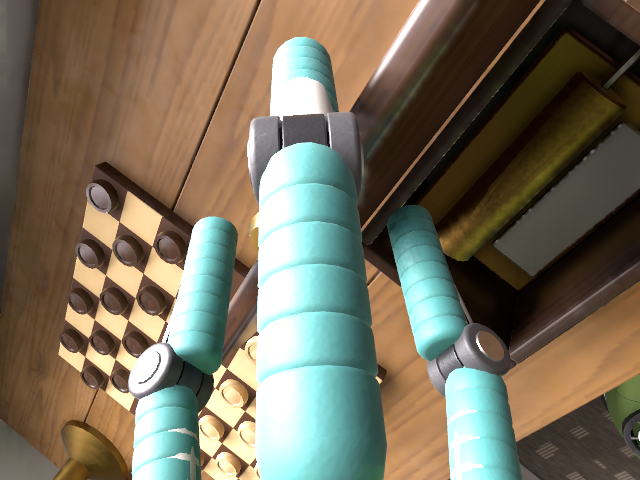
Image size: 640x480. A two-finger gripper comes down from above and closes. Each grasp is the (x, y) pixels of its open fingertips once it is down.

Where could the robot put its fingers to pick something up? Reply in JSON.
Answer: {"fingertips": [[100, 276], [131, 320]]}

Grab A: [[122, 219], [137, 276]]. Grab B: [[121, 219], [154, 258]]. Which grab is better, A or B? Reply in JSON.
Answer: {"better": "A", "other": "slips"}

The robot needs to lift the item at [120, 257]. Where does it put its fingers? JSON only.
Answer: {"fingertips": [[114, 224], [145, 273]]}

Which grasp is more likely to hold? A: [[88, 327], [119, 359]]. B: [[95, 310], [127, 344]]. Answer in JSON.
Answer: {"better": "A", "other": "misses"}

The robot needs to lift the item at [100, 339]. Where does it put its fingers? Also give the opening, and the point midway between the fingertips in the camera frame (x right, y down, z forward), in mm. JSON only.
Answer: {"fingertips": [[90, 322], [118, 359]], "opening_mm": 50, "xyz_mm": [-234, 110, 527]}

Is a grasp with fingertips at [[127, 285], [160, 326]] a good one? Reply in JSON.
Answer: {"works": false, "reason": "slips"}

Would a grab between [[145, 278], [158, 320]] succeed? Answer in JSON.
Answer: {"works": true}

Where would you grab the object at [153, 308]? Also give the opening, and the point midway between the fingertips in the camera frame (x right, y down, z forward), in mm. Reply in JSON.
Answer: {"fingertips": [[136, 278], [168, 322]], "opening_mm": 50, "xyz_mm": [-157, 57, 454]}

